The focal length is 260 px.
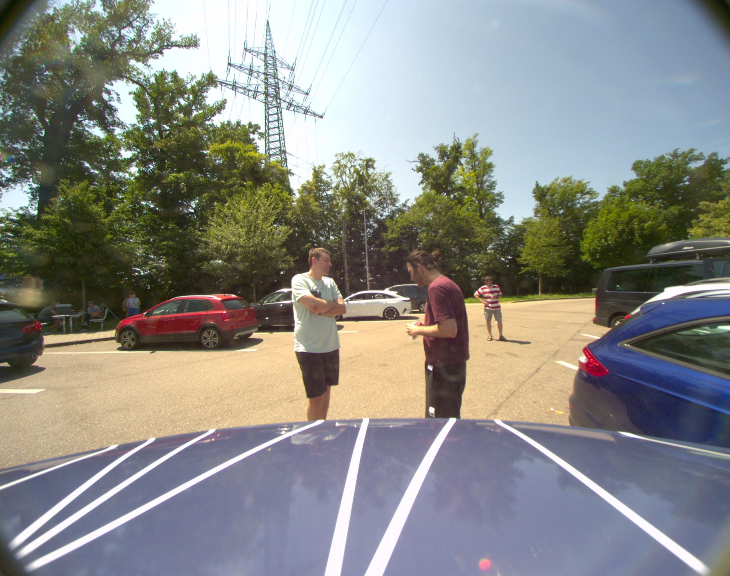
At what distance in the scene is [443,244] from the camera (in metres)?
27.1

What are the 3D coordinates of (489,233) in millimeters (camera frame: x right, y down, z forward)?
(13981, -6565, 29195)

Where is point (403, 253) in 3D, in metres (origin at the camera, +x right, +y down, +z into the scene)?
(3.85, -3.82, 26.53)

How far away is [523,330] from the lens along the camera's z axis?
908cm

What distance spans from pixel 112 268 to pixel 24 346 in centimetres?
1043

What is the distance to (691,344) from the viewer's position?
1357 millimetres

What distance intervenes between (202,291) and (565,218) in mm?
46879

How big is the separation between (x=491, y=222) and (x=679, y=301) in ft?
112

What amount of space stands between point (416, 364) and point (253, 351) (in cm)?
657

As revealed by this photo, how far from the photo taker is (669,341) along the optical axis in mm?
1460

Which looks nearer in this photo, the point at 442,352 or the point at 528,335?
the point at 442,352

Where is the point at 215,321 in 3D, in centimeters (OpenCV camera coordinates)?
(-402, 81, 682)

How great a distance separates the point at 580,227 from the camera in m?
37.9

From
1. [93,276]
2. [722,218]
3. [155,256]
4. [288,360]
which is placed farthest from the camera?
[155,256]

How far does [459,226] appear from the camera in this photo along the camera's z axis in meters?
27.2

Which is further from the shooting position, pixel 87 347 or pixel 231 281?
pixel 231 281

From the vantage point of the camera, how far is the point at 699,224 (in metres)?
15.0

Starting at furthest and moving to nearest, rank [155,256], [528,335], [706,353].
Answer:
[155,256] > [528,335] > [706,353]

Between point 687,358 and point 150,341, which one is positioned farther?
point 150,341

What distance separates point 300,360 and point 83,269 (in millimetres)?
15895

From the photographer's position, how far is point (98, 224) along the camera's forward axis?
12.3m

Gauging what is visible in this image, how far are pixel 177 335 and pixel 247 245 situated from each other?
9760mm

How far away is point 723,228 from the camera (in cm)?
1345
